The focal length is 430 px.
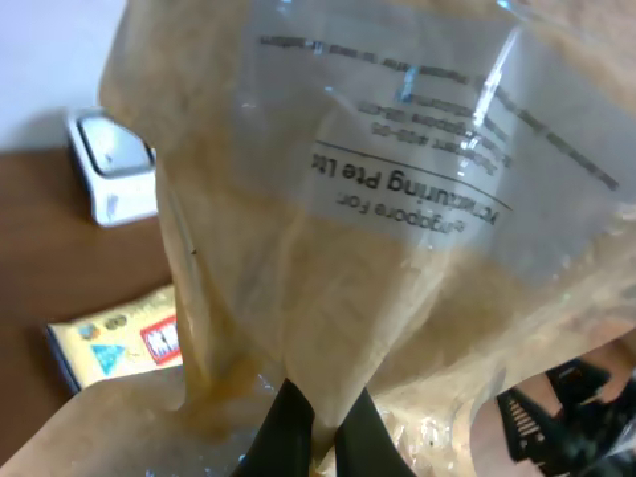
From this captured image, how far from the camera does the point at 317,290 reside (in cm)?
9.7

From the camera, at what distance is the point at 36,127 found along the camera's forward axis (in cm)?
54.0

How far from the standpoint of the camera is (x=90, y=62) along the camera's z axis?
19.83 inches

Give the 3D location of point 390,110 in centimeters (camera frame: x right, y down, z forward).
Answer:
(1.6, -2.8, 9.3)

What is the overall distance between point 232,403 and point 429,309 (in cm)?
5.9

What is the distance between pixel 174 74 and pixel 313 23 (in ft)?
0.123

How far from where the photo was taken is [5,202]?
49.7 centimetres

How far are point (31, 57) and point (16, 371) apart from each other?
327mm

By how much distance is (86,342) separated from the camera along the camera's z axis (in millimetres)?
423

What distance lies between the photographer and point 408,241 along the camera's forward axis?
91 mm

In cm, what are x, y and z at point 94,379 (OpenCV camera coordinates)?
(-21.2, 13.4, 41.0)

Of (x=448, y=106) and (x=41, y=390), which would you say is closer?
(x=448, y=106)

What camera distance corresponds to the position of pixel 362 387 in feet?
0.277

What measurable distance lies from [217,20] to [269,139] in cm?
3.3

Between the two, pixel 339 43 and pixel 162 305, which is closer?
pixel 339 43

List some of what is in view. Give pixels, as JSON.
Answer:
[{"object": "tan film pouch", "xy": [433, 265]}]

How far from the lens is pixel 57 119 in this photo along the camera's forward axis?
0.546m

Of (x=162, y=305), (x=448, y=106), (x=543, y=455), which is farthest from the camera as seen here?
(x=162, y=305)
